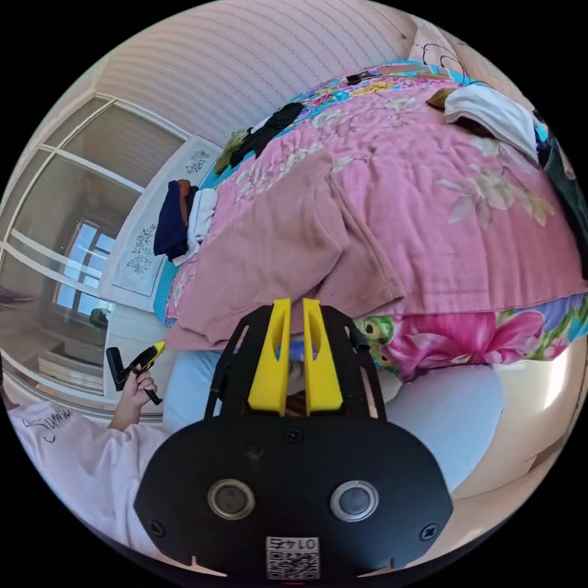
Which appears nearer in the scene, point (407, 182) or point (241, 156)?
point (407, 182)

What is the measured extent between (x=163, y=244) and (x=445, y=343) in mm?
943

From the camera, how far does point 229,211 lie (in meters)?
0.567

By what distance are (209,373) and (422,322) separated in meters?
0.481

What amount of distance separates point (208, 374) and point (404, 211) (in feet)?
1.766

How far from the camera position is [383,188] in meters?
0.200

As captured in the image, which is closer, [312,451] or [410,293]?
[312,451]

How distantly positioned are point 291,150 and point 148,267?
1.247 metres

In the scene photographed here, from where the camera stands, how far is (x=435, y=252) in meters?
0.149

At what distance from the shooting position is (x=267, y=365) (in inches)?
2.87

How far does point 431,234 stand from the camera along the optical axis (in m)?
0.153

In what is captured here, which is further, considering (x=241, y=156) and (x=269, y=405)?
(x=241, y=156)

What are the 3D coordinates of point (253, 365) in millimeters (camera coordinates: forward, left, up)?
(72, 18, -29)

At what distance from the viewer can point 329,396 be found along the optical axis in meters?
0.061

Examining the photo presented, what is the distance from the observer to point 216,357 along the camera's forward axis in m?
0.454

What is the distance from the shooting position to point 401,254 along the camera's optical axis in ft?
0.573

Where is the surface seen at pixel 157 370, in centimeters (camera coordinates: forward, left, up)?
(113.8, 119.3, -60.0)

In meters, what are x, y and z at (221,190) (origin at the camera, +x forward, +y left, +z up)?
(0.729, 0.379, 0.570)

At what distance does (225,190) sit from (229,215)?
278mm

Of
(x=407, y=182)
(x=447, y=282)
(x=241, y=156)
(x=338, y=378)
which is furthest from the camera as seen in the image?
(x=241, y=156)

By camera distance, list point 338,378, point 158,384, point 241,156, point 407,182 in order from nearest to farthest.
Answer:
point 338,378
point 407,182
point 241,156
point 158,384

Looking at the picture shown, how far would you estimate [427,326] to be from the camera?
6.18 inches

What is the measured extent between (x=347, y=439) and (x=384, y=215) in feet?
0.790
